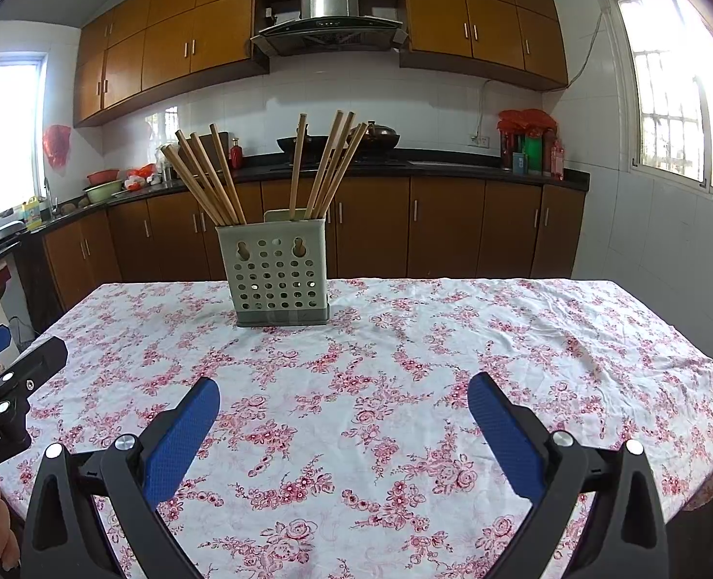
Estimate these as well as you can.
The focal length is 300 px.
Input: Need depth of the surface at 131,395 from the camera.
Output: 24.9 centimeters
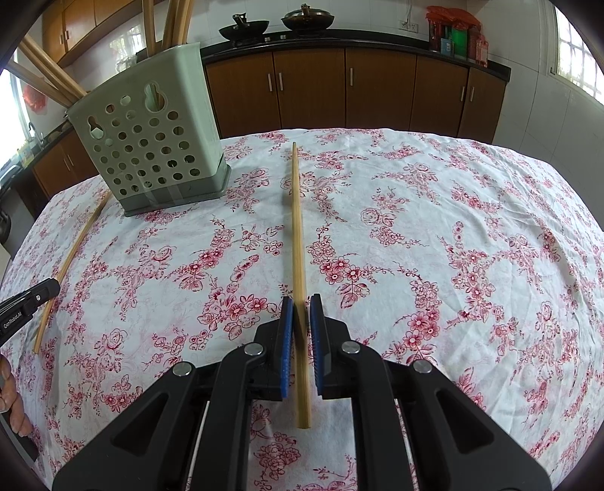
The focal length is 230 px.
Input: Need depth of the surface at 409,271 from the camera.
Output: 14.1 centimeters
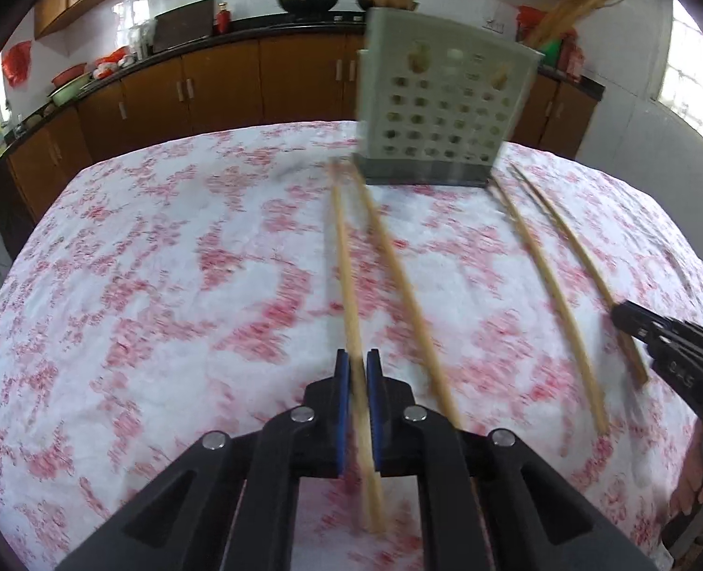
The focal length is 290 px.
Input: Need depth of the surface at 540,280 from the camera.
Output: 16.8 centimeters
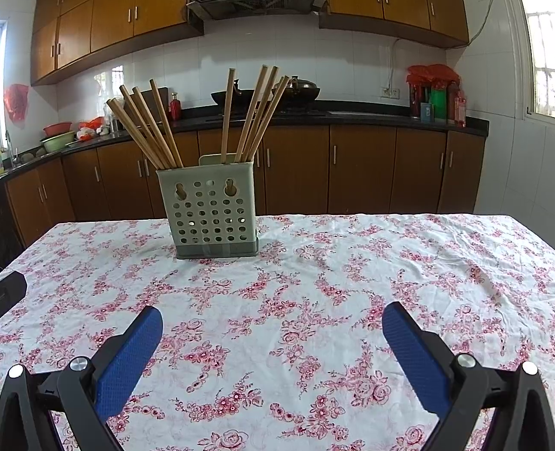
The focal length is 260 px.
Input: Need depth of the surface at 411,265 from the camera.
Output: 35.7 centimeters
